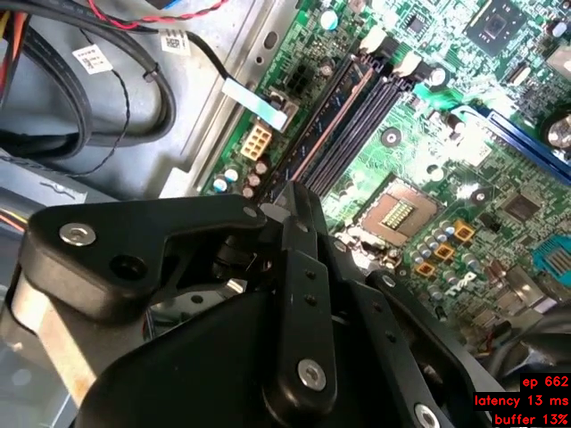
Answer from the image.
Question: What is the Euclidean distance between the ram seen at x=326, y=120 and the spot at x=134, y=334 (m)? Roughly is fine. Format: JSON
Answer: {"result_m": 0.13}

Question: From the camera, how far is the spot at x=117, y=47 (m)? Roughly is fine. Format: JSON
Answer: {"result_m": 0.19}

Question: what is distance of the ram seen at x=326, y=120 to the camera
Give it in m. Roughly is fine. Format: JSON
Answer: {"result_m": 0.17}

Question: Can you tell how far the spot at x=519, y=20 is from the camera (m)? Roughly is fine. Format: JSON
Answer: {"result_m": 0.17}

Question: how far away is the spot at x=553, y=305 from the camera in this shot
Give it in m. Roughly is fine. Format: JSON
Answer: {"result_m": 0.22}

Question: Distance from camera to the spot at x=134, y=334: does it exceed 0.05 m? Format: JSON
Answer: {"result": true}

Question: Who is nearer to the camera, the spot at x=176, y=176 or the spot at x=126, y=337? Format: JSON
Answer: {"result": "spot at x=126, y=337"}

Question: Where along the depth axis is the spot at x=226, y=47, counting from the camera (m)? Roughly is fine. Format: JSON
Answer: {"result_m": 0.19}

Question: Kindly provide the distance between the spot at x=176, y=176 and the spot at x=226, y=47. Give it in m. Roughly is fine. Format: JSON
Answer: {"result_m": 0.08}

